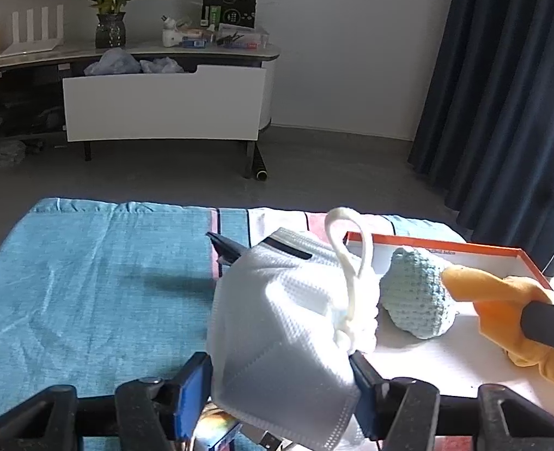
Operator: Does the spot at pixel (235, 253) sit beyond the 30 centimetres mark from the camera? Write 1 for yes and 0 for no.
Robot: 1
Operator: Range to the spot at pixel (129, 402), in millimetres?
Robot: 83 millimetres
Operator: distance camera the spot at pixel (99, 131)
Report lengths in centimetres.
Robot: 111.8 centimetres
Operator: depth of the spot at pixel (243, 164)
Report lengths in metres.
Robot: 1.475 metres
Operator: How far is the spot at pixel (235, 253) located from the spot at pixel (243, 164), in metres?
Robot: 1.147 metres
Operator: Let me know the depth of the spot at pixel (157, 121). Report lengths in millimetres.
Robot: 1141 millimetres
